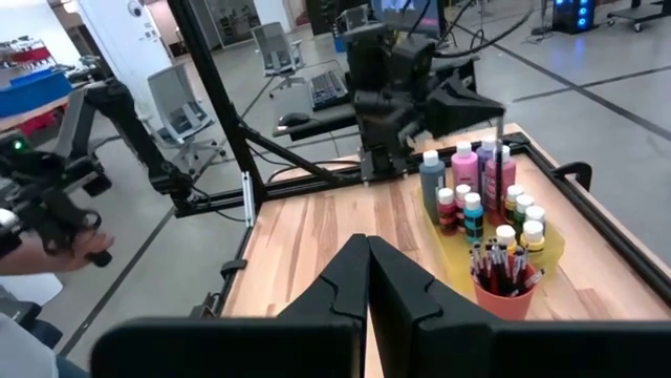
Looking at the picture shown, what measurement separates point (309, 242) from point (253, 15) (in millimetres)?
5569

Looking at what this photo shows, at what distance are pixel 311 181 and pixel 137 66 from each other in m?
3.653

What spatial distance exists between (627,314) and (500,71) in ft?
12.724

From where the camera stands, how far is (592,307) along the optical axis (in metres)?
0.506

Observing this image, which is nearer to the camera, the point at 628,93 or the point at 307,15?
the point at 628,93

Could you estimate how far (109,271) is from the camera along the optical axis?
2.375m

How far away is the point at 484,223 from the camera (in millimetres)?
703

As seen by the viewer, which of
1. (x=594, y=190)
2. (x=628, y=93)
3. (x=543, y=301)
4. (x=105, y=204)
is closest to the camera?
(x=543, y=301)

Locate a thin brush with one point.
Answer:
(498, 141)

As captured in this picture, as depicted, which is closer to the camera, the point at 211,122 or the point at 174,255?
the point at 174,255

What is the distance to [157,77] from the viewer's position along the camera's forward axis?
3.074 metres

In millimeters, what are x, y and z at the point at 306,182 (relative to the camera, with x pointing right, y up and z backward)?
(-81, 24, -992)

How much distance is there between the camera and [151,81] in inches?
119.05

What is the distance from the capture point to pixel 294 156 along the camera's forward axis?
0.927 m

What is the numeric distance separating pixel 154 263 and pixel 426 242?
220.2 cm

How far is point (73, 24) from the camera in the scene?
169.66 inches

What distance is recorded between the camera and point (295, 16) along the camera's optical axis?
5586 millimetres

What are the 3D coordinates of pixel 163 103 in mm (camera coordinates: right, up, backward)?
(-1582, 802, -3135)
